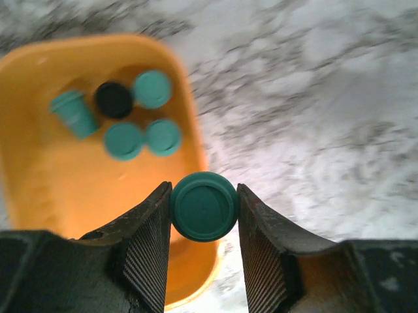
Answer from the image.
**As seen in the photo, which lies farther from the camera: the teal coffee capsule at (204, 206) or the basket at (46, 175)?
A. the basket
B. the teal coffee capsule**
A. the basket

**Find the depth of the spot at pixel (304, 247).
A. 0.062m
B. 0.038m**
A. 0.062m

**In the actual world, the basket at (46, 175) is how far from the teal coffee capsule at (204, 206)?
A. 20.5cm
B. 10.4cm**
A. 20.5cm

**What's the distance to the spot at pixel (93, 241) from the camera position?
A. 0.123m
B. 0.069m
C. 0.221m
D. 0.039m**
B. 0.069m

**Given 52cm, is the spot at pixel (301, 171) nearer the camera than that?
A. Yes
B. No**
A. Yes

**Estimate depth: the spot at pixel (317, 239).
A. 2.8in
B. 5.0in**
A. 2.8in

